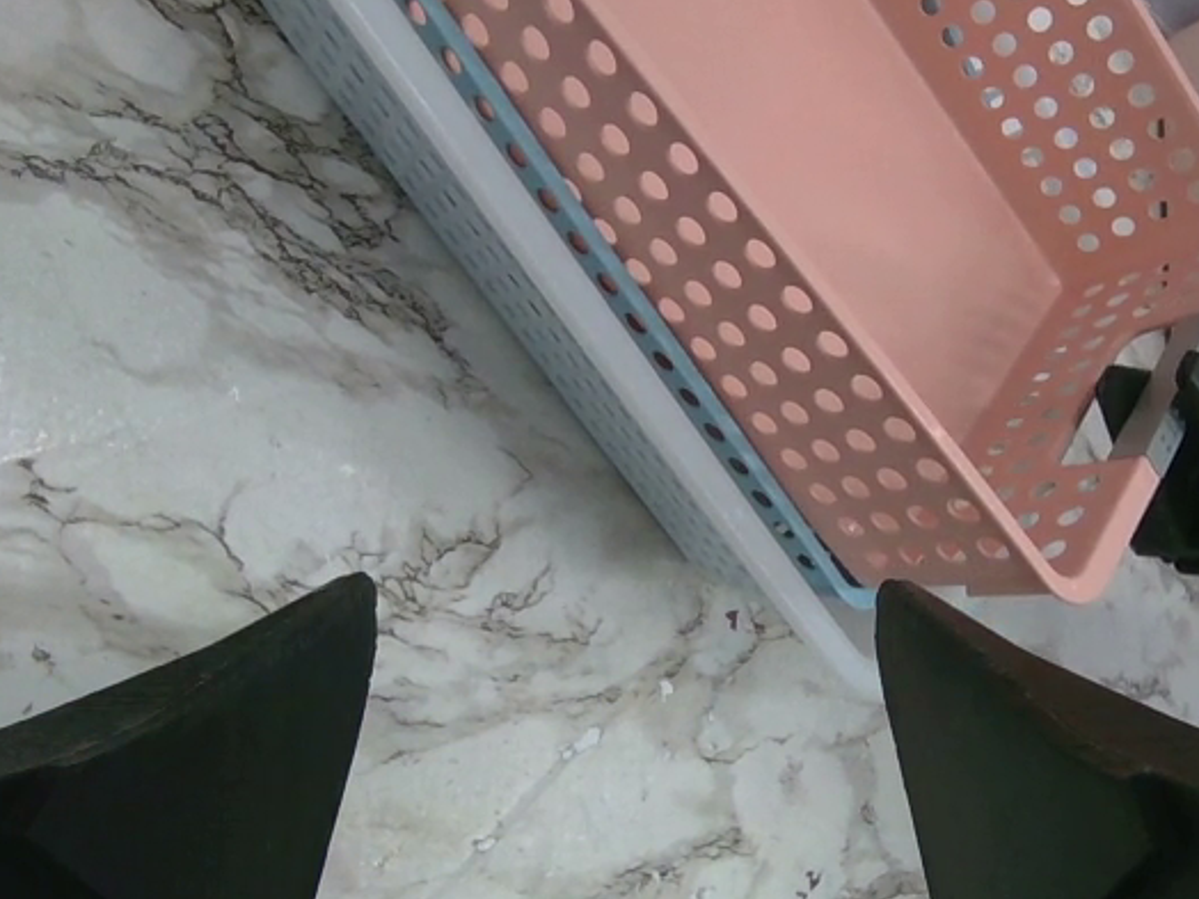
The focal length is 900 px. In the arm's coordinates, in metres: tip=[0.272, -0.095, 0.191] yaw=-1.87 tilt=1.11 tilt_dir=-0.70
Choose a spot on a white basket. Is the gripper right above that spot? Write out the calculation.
White basket: pixel (344, 26)
Spot straight below the gripper: (304, 583)
Gap right in the picture ≈ -0.026 m, ignoring height (the point only appears right of the landing spot because of the viewpoint)
Gap up in the picture ≈ 0.129 m
Picture right, in the arm's axes = (cos(yaw), sin(yaw)) = (cos(-1.87), sin(-1.87)) = (-0.295, -0.956)
Picture up, in the arm's axes = (-sin(yaw), cos(yaw)) = (0.956, -0.295)
Move = gap right × picture right + gap up × picture up = -0.026 × (-0.295, -0.956) + 0.129 × (0.956, -0.295) = (0.131, -0.013) m
Goal = tip + move = (0.272, -0.095) + (0.131, -0.013) = (0.403, -0.108) m
Length of the move = √(0.131² + (-0.013)²) = 0.132 m
Lined up (within 0.02 m)? 0.132 ≥ 0.02, so no
